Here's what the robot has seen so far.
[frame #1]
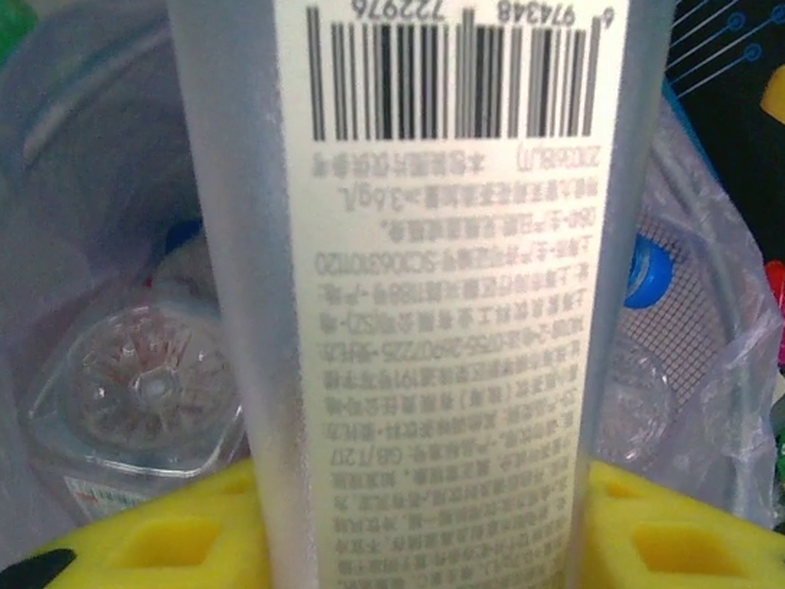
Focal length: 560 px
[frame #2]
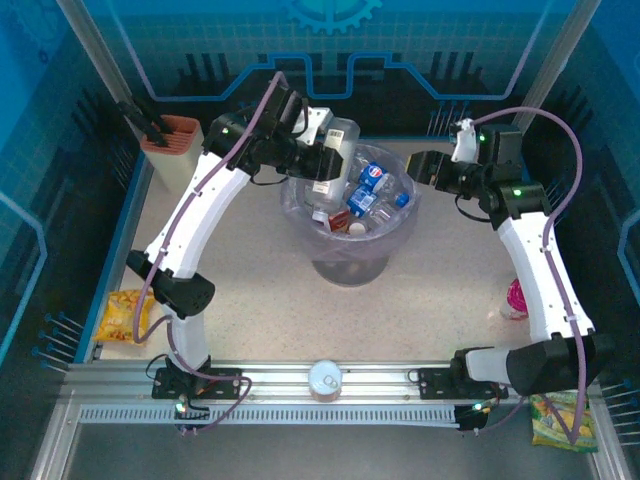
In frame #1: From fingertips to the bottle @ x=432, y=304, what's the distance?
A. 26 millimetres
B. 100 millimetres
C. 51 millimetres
C
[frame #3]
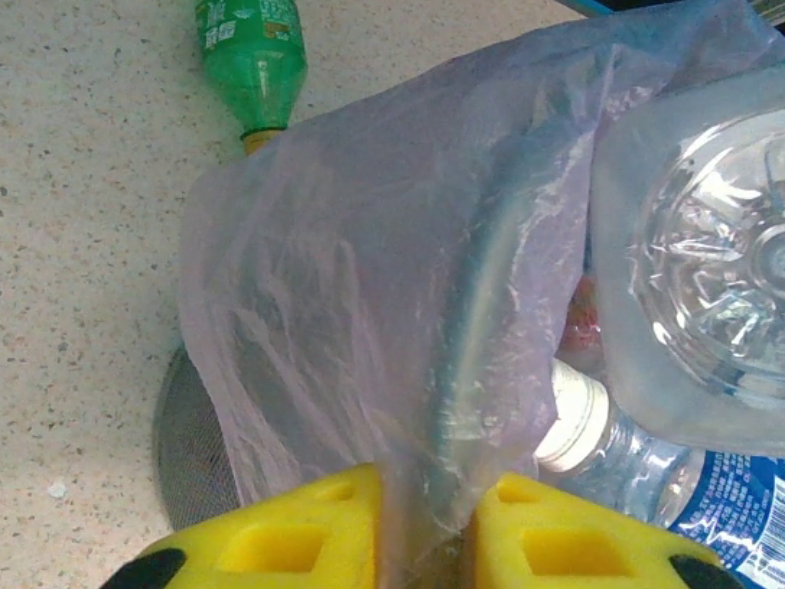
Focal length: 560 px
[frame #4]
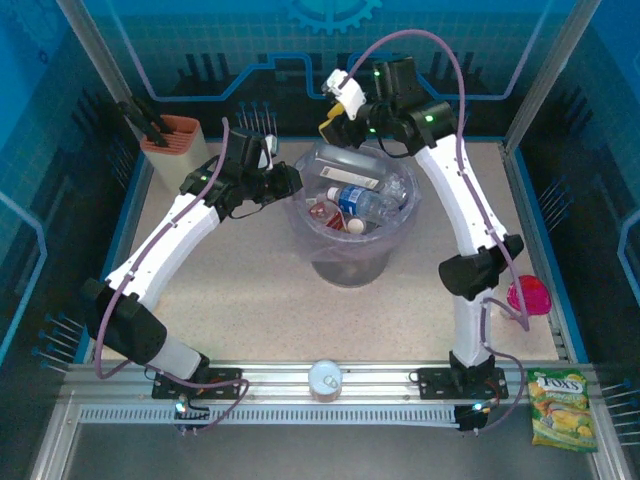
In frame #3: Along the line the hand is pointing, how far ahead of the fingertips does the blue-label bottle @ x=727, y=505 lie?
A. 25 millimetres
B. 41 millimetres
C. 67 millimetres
B
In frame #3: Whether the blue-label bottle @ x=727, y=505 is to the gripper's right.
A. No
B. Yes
B
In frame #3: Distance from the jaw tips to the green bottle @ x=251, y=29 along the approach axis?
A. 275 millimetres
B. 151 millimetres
A
